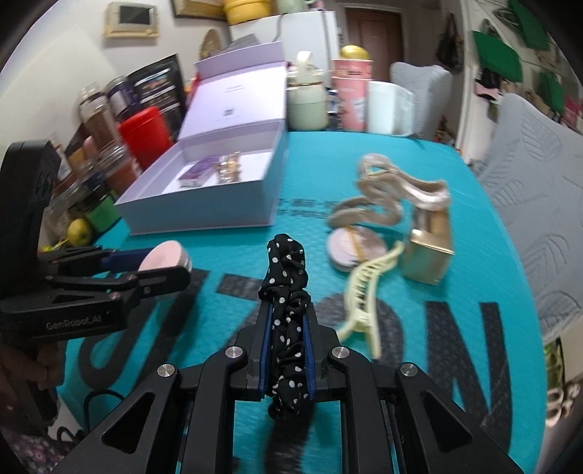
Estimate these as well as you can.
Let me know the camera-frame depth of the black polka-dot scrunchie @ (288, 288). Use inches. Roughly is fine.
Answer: about 4 inches
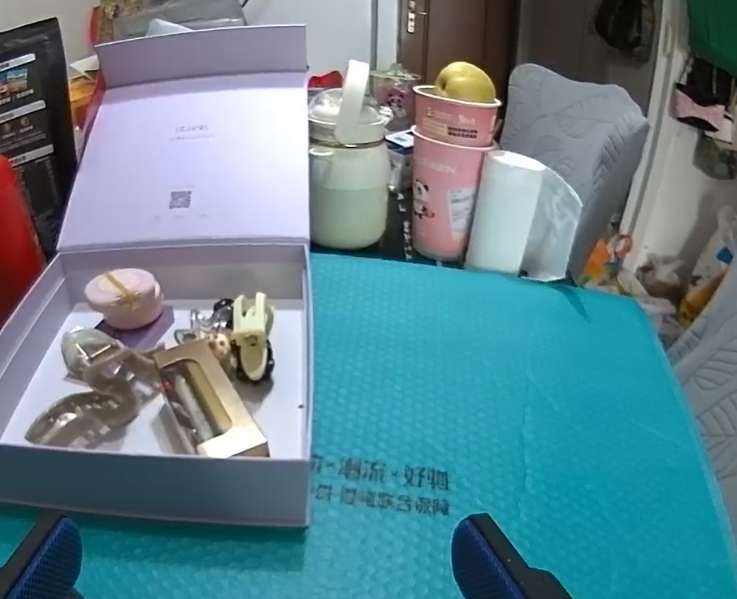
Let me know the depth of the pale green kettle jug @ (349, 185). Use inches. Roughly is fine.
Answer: about 19 inches
